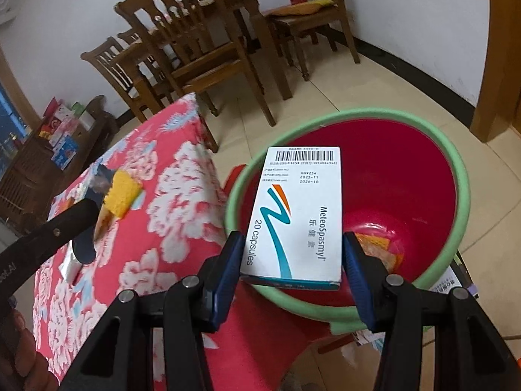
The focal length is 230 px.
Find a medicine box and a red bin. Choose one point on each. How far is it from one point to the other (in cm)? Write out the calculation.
Medicine box: at (299, 214), depth ≈ 12.0 cm
Red bin: at (418, 192), depth ≈ 29.0 cm
Gap in the image plane ≈ 17.2 cm
Depth gap = 29.0 - 12.0 = 17.0 cm
Straight-line distance = sqrt(gap in the image plane^2 + depth gap^2) = sqrt(17.2^2 + 17.0^2) = 24.2 cm
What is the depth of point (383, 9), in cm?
98.5
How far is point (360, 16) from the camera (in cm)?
123.0
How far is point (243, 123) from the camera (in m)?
1.33
